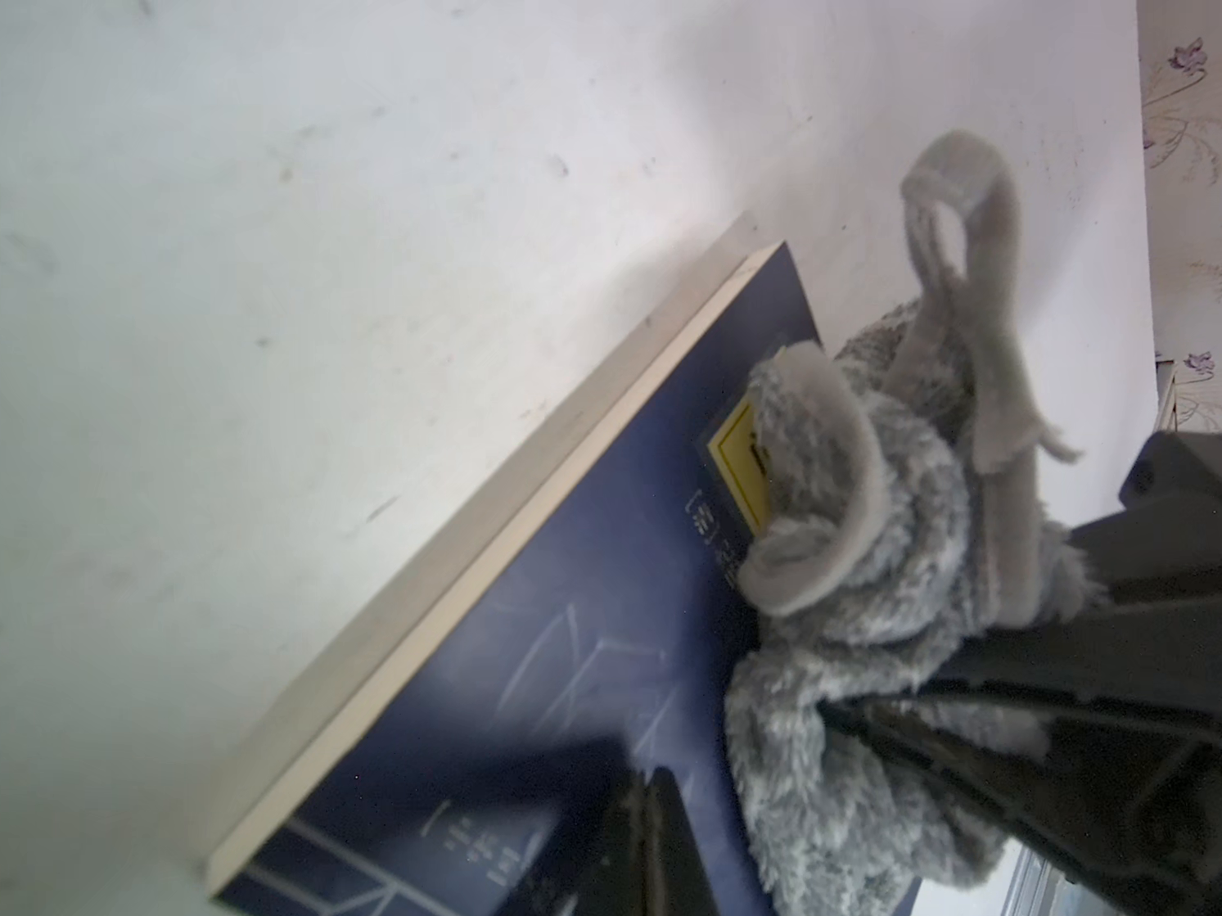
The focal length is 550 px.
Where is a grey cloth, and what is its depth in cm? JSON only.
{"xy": [893, 448], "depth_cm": 8.8}
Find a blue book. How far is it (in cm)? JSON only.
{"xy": [538, 660], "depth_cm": 8.3}
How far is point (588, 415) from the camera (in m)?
0.094
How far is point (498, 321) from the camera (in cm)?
8.2
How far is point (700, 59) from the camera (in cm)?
10.5
